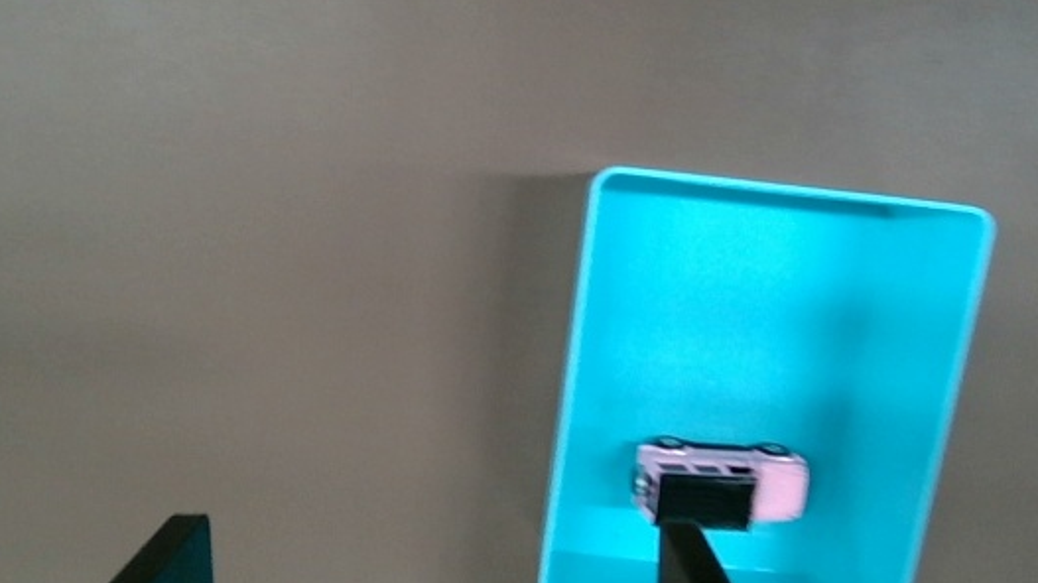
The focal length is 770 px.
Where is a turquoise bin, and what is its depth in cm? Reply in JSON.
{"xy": [794, 316], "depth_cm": 54.0}
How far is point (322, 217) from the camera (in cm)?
52.4
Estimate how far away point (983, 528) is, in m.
0.564
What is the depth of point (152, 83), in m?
0.508
